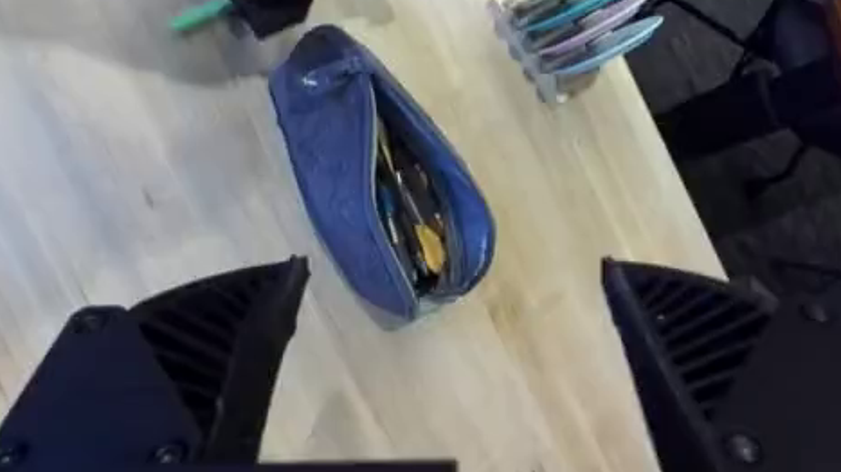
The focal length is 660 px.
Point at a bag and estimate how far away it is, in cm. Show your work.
Location: (395, 200)
Edge pixels: (299, 44), (452, 299)
Size in the image = √((452 − 299)² + (299 − 44)²) = 297 px
Physical size ≈ 22.9 cm
Depth = focal length × physical size / size in the image = 660 × 22.9 / 297 = 50.9 cm
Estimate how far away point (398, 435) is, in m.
0.520
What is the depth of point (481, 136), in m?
0.623
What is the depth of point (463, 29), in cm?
63.8
